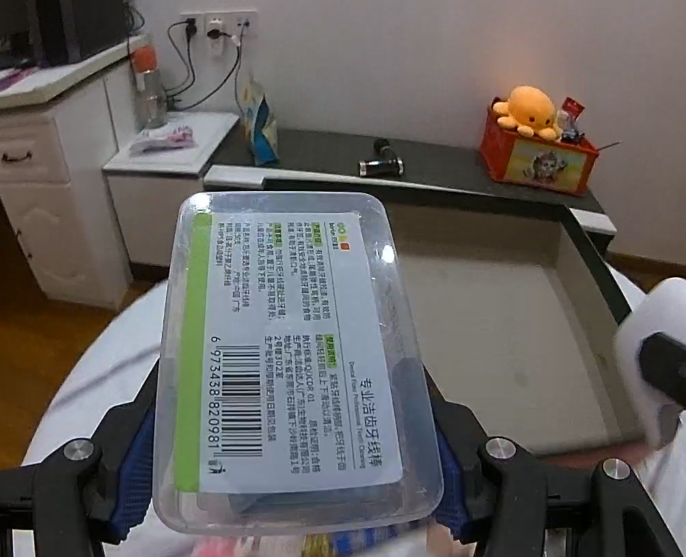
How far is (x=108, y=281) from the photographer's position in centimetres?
112.3

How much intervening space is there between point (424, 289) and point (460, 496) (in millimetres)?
266

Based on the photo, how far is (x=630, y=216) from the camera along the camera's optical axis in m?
1.410

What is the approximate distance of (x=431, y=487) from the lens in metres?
0.076

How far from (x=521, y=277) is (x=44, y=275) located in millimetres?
1313

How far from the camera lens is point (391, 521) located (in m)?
0.072

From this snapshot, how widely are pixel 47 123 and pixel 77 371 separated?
2.674 ft

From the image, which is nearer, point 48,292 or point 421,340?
point 421,340

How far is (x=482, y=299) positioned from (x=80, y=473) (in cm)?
31.4

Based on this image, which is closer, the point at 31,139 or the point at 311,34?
the point at 31,139

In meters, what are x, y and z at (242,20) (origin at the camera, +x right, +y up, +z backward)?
(-0.279, 0.771, -1.060)

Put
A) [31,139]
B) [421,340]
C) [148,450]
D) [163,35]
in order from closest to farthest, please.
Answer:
[148,450] < [421,340] < [31,139] < [163,35]

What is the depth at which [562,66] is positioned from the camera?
1089 mm

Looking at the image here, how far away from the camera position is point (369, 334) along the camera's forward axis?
0.093m

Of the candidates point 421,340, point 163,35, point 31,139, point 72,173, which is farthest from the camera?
point 163,35

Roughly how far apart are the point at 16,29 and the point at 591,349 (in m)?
1.597

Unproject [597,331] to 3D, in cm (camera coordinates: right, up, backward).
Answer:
(20.3, -4.3, -28.9)

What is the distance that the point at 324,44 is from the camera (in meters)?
1.112

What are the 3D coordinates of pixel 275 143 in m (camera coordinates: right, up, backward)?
(-0.178, 0.369, -1.096)

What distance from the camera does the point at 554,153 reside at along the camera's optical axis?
1.064m

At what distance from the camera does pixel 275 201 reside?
0.361 ft

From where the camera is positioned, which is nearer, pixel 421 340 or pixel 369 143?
pixel 421 340

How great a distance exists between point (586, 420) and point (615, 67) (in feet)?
4.432
